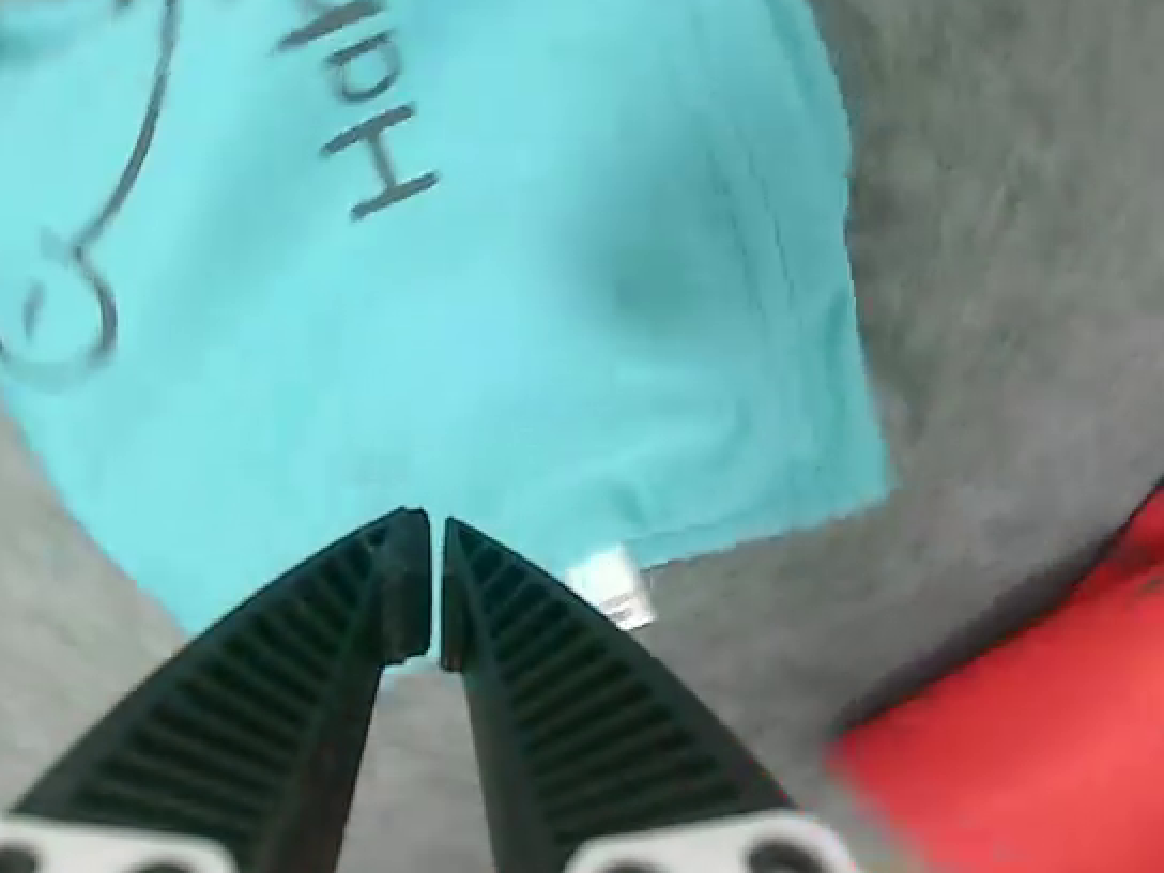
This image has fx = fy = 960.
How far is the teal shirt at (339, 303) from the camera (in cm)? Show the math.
Real size ≈ 18.4 cm
Opposite edges: (11, 414), (849, 133)
Size in the image = √((849 - 11)² + (414 - 133)²) = 884 px
Depth = focal length × real size / size in the image = 960 × 18.4 / 884 = 20.0 cm
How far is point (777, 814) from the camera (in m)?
0.08
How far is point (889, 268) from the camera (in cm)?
20.9
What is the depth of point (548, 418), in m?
0.20
